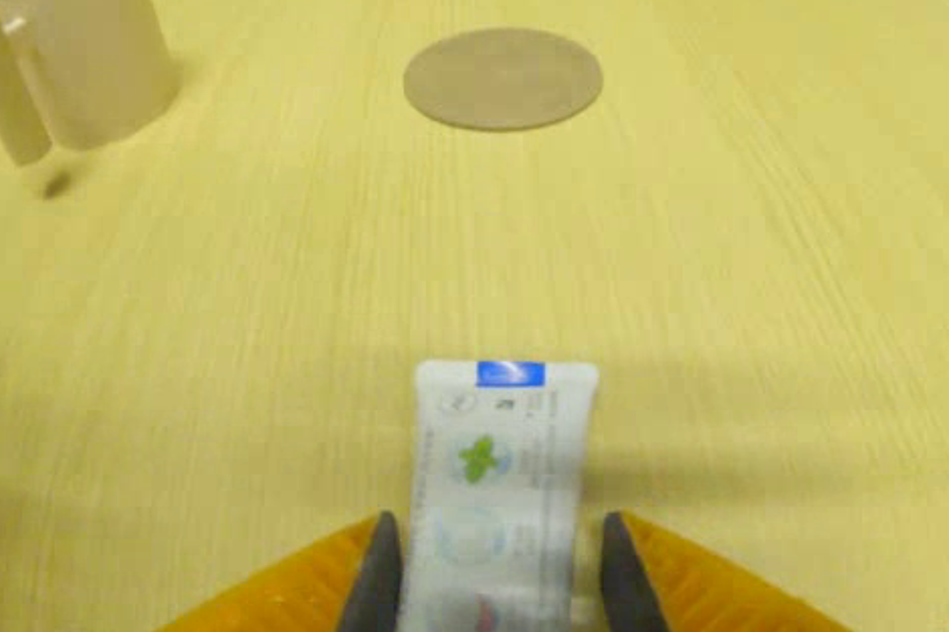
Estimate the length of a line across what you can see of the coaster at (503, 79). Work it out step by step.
Actual size ≈ 9.4 cm
Edge pixels: (404, 79), (602, 79)
Size in pixels = 602 - 404 = 198 px
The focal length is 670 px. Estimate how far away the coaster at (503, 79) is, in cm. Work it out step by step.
Depth = focal length × actual size / size in pixels = 670 × 9.4 / 198 = 31.8 cm
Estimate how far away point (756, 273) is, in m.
0.212
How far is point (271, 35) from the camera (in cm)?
35.1
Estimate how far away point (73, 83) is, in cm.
25.7
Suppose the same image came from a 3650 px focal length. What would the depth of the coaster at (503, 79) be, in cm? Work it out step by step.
Depth = focal length × actual size / size in pixels = 3650 × 9.4 / 198 = 173.3 cm
